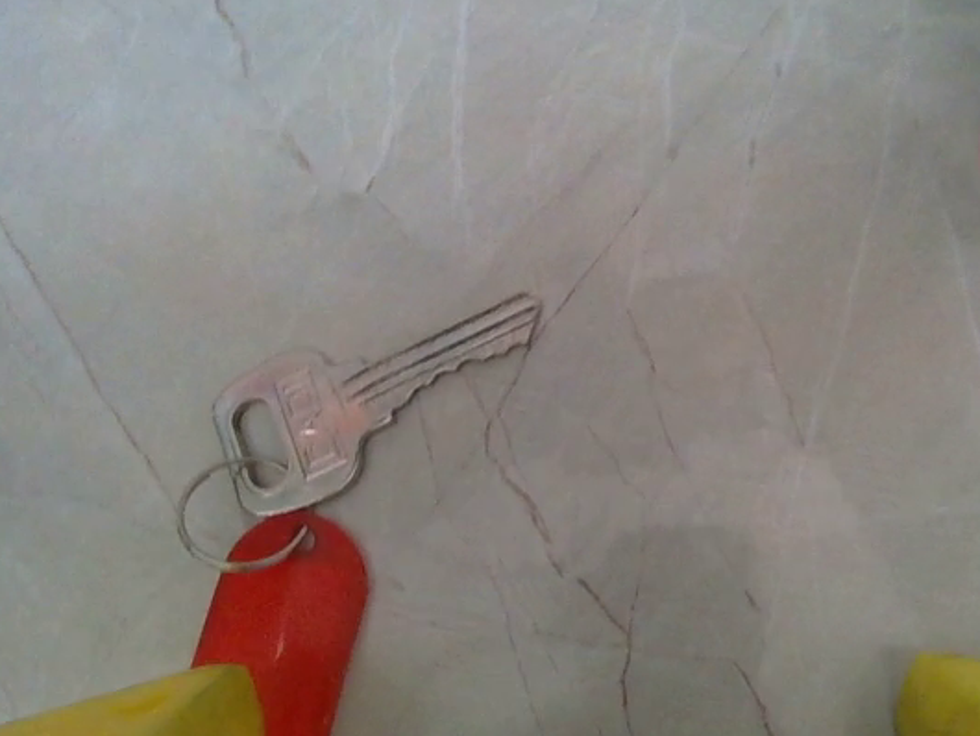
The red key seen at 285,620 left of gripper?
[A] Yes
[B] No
A
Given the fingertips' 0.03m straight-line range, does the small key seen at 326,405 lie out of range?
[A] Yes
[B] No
A
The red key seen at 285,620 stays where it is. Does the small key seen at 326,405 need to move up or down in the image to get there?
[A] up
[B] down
B
